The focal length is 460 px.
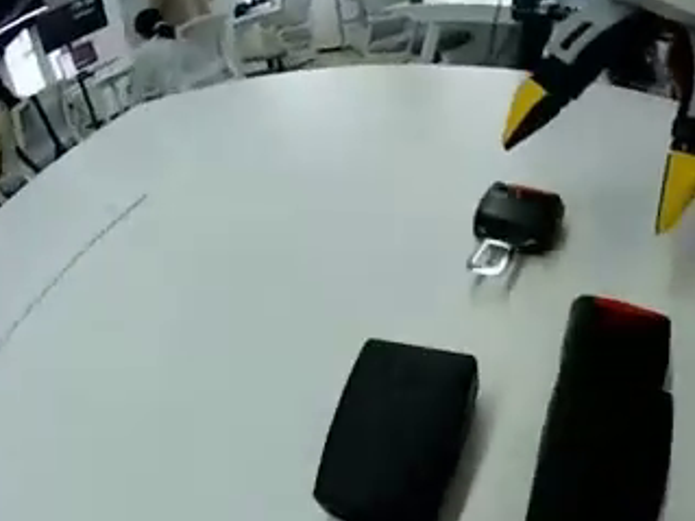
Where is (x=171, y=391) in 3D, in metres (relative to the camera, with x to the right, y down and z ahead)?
(-0.097, 0.065, 0.231)

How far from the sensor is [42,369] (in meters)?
0.275

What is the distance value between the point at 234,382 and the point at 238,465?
0.159 feet

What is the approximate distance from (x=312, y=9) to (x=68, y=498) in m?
4.042

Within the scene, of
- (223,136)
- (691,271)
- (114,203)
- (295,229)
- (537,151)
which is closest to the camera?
(691,271)

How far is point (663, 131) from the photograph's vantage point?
40.6 cm

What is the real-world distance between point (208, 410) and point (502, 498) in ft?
0.478

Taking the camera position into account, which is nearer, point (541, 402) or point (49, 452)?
point (541, 402)

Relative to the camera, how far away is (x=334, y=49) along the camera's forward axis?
3.659 meters

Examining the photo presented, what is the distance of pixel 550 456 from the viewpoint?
5.43 inches

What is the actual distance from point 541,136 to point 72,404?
0.431 m

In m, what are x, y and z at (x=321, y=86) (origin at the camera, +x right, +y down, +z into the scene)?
(-0.044, -0.254, 0.636)

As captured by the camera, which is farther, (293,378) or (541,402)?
(293,378)

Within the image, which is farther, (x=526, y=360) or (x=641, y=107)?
(x=641, y=107)

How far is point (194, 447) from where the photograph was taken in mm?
199

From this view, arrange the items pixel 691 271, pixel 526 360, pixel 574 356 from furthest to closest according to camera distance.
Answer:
1. pixel 691 271
2. pixel 526 360
3. pixel 574 356

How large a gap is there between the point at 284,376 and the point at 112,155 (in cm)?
55.5

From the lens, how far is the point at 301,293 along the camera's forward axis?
0.269 meters

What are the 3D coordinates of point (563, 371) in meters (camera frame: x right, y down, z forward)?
(0.085, 0.042, 0.165)

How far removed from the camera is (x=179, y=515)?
172 mm

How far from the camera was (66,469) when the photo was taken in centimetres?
20.4

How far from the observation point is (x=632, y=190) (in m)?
0.312

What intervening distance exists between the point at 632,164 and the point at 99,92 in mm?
3136
